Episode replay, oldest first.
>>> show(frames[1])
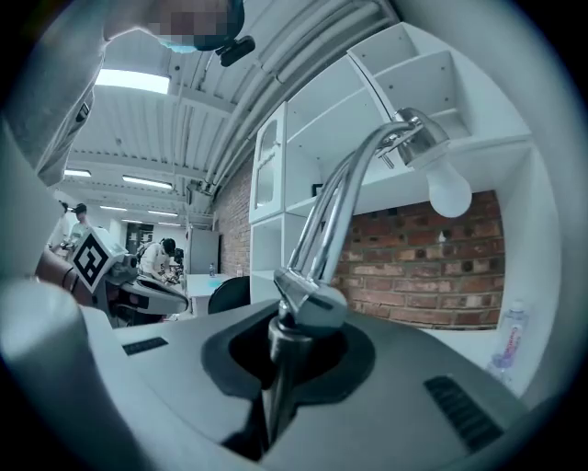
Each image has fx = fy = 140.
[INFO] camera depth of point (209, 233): 2.30 m
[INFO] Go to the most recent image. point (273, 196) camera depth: 0.55 m
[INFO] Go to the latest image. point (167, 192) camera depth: 3.07 m
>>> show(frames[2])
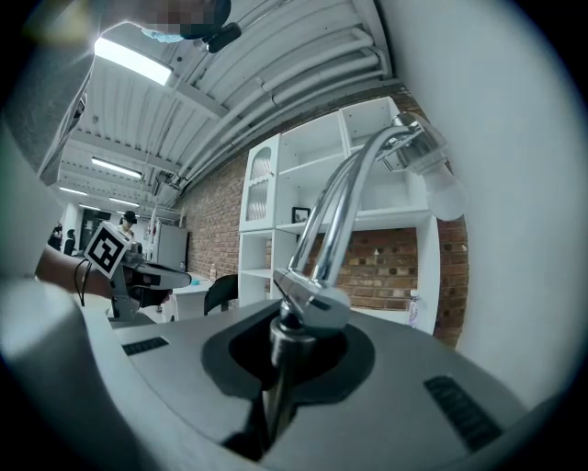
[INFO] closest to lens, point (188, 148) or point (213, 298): point (213, 298)
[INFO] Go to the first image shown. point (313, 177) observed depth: 0.65 m
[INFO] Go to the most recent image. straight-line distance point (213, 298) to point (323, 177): 0.95 m
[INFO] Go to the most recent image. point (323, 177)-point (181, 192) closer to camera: point (323, 177)
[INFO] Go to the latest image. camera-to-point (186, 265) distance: 2.16 m
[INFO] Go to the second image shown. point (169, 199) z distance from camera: 3.22 m
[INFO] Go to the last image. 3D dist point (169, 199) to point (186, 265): 2.58 m
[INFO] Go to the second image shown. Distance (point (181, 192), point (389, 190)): 4.23 m
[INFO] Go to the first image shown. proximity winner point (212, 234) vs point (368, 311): point (368, 311)
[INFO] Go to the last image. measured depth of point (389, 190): 0.65 m
